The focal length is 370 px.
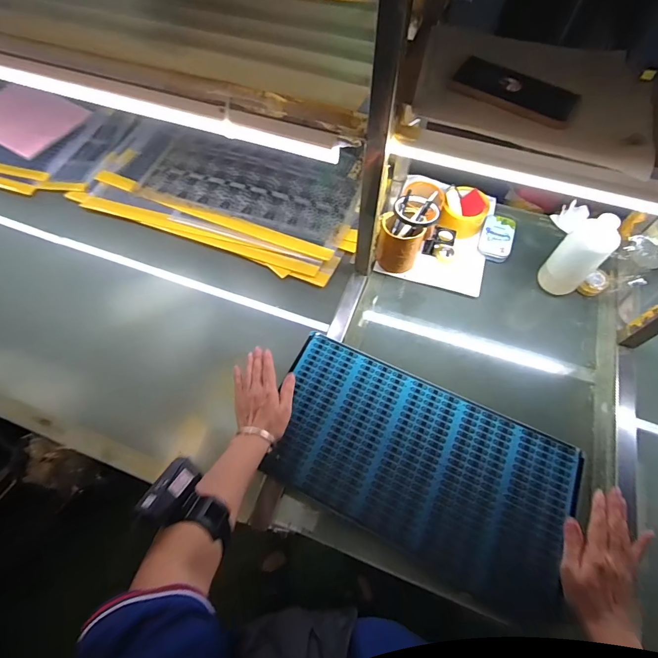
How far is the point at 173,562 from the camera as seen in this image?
35.3 centimetres

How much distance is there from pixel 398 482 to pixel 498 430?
19.2 centimetres

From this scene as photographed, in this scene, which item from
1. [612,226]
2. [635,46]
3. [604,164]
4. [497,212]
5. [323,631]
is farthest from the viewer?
[635,46]

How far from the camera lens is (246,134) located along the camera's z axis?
0.548 metres

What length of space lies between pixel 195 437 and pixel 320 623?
0.512m

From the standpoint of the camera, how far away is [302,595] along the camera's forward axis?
114.3 cm

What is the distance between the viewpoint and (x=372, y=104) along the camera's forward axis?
1.495 feet

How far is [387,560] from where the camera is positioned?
0.531 meters

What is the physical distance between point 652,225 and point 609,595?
68.5cm

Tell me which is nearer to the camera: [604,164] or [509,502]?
[604,164]

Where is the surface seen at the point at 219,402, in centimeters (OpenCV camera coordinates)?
(-23.3, 15.6, 78.4)

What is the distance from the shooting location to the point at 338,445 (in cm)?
59.8

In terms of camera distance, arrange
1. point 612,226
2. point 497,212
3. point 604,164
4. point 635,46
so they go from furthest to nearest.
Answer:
point 635,46 > point 497,212 > point 612,226 > point 604,164

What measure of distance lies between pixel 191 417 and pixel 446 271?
603mm

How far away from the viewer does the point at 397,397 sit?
63.8 centimetres

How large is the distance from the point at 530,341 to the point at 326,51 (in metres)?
0.630

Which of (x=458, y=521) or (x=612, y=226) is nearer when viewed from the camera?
(x=458, y=521)

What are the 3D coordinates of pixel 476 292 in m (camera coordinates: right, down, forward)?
(0.295, -0.074, 0.740)

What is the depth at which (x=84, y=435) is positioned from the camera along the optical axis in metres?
0.618

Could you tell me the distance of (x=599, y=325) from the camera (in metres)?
0.721

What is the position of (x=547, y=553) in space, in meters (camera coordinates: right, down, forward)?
(0.312, 0.320, 0.527)

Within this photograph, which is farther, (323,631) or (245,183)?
(245,183)

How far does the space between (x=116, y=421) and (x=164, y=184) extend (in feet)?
1.821
